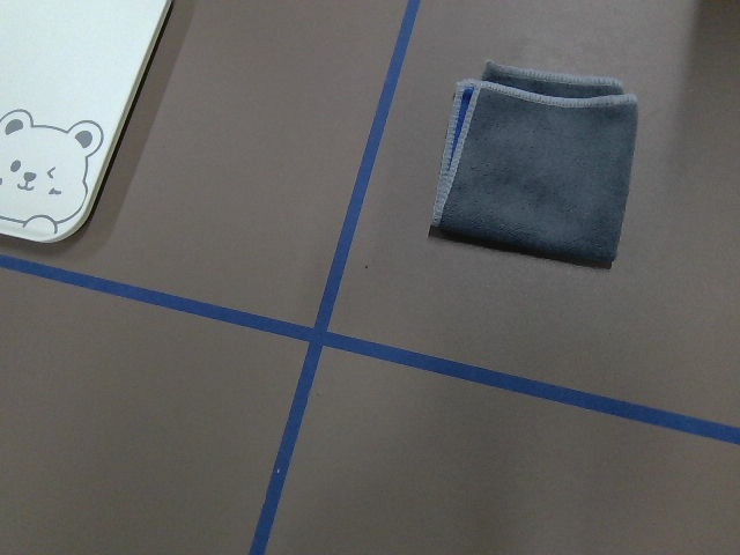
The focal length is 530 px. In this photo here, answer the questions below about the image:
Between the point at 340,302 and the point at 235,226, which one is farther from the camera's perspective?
the point at 235,226

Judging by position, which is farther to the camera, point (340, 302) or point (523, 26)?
point (523, 26)

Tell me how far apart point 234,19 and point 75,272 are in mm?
248

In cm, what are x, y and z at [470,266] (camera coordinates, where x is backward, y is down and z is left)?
(-37.6, -0.7, -6.9)

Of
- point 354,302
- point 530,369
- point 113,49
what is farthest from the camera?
point 113,49

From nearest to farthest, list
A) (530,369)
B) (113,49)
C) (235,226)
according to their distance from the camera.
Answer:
(530,369), (235,226), (113,49)

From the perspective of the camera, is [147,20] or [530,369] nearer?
[530,369]

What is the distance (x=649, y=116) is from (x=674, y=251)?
0.338 feet

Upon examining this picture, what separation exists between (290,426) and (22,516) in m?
0.201

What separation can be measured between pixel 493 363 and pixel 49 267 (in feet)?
1.137

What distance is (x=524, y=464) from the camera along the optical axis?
339 millimetres

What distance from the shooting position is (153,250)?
1.350 ft

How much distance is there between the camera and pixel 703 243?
0.359m

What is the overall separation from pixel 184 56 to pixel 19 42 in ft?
0.540

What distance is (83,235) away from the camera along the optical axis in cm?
42.3

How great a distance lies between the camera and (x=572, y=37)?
0.410 m

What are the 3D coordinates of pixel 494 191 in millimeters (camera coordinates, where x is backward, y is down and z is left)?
(-376, -59, -86)

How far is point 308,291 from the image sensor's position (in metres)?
0.386

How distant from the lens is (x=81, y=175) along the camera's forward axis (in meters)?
0.435

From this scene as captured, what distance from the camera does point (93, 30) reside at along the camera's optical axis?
0.473 metres

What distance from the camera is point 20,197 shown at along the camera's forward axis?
1.436 ft

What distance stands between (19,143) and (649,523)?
550 millimetres

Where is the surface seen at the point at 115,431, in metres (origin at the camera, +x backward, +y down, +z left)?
(-0.379, 0.111, 0.182)
